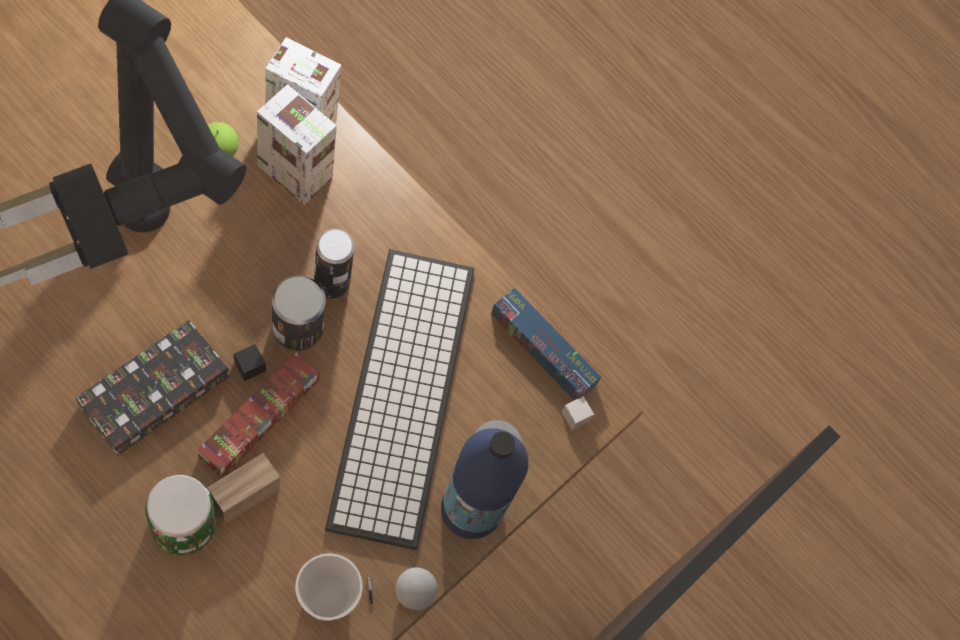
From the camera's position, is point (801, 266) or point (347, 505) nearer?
point (347, 505)

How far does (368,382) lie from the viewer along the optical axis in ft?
7.01

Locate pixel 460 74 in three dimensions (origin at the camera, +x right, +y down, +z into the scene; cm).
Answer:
(-4.2, -53.2, 325.1)

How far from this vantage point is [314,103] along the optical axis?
2.16 meters

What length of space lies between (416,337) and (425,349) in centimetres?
2.2

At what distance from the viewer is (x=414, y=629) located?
2.79 meters

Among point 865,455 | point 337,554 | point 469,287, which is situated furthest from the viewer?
point 865,455

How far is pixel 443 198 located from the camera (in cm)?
313.5

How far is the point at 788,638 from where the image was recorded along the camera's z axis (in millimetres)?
2879

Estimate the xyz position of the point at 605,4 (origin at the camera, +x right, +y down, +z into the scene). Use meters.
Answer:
(0.282, -0.709, 3.367)

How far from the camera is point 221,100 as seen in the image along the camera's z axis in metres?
2.29

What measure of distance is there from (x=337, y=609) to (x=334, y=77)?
75.3 cm

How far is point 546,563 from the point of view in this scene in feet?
9.43

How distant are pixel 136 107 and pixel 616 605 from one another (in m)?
1.43

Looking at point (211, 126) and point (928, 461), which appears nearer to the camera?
point (211, 126)

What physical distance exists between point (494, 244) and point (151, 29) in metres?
1.40

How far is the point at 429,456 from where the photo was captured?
6.919ft
